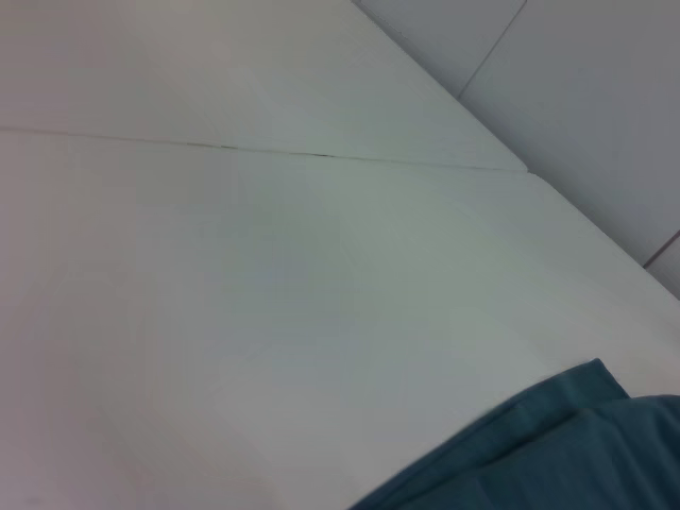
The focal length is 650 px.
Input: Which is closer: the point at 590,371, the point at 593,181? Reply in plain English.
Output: The closer one is the point at 590,371.
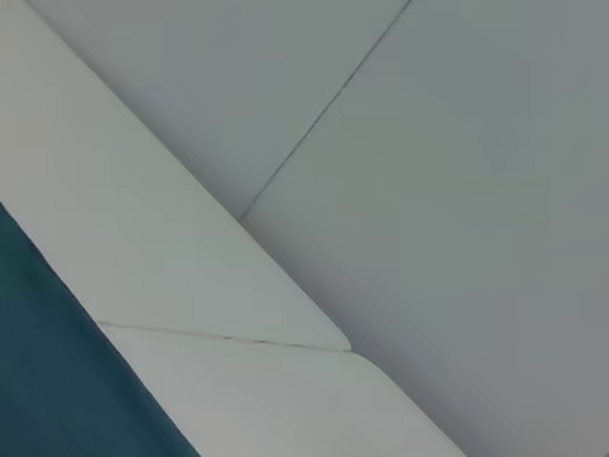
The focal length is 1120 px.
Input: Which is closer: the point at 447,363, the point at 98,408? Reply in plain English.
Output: The closer one is the point at 98,408.
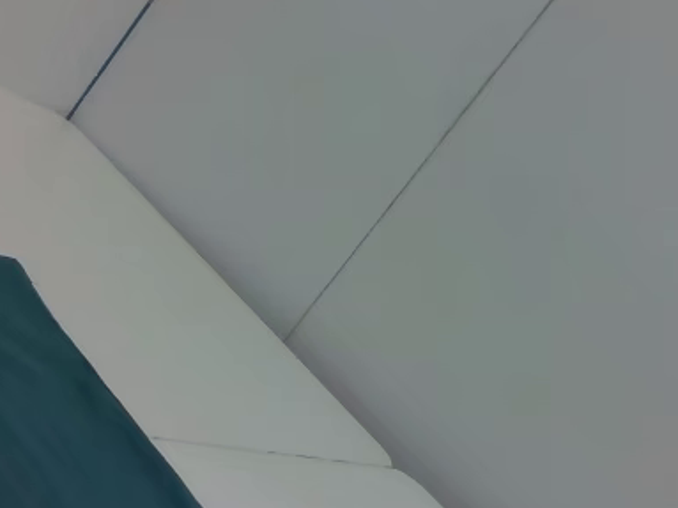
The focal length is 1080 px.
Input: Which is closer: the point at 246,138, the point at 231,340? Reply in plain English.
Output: The closer one is the point at 231,340.
